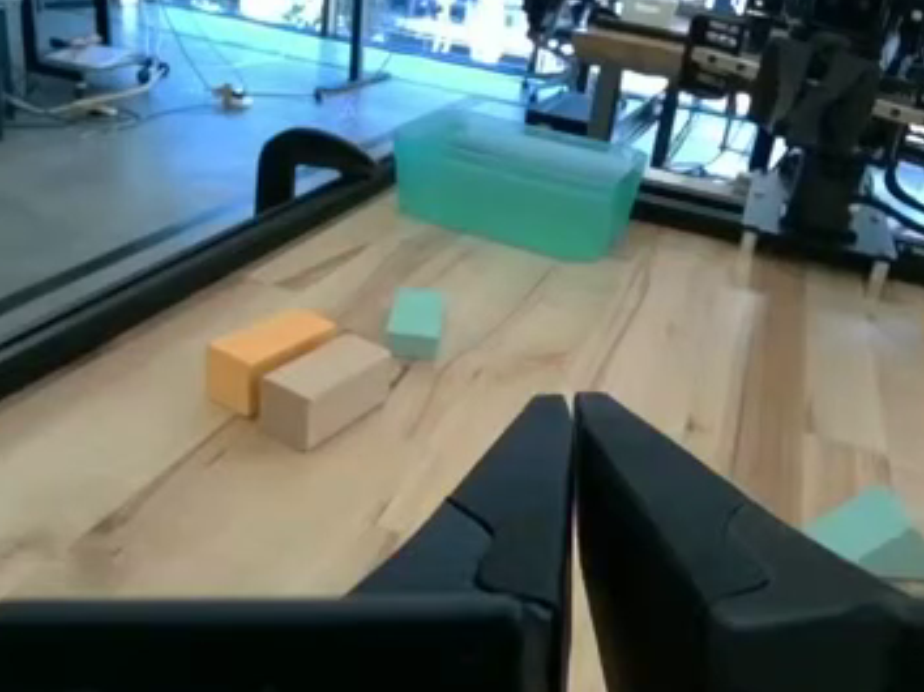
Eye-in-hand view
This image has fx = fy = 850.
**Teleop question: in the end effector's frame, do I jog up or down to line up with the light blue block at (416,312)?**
Down.

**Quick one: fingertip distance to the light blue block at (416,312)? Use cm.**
About 39.2 cm.

